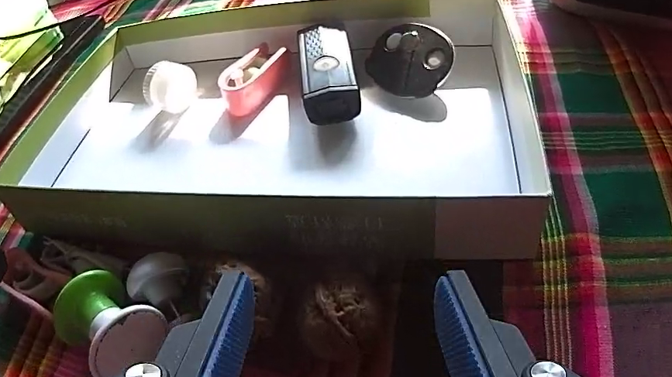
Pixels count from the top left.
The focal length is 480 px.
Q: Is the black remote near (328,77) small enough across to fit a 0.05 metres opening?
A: yes
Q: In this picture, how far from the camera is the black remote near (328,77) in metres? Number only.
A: 0.224
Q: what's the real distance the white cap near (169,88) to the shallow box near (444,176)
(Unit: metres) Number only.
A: 0.154
